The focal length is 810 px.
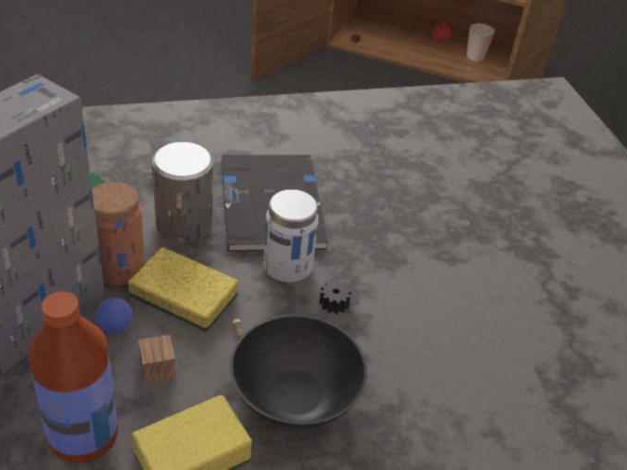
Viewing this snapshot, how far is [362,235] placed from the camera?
42.39 inches

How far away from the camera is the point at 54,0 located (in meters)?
2.73

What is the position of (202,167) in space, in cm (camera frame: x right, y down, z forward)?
(-13.5, -8.2, 97.7)

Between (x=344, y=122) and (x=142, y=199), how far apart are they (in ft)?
1.17

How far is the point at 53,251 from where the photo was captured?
83.8 cm

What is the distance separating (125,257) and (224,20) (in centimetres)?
194.4

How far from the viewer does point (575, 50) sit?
278.7 cm

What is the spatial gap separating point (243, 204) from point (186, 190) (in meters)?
0.12

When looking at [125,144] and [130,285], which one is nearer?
[130,285]

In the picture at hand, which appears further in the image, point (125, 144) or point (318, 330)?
point (125, 144)

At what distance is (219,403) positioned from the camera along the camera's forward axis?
813mm

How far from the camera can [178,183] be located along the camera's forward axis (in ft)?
3.17

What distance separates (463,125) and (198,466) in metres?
0.75

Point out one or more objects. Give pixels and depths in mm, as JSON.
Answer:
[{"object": "sponge", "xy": [194, 440], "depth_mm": 778}, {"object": "gear", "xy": [335, 297], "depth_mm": 960}, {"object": "bottle", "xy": [73, 382], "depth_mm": 707}, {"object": "cube", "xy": [157, 359], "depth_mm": 851}]

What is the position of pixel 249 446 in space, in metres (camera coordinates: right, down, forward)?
(-0.062, 0.206, 0.787)

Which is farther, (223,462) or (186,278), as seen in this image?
(186,278)

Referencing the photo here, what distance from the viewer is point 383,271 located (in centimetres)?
102.9

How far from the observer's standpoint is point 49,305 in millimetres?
685
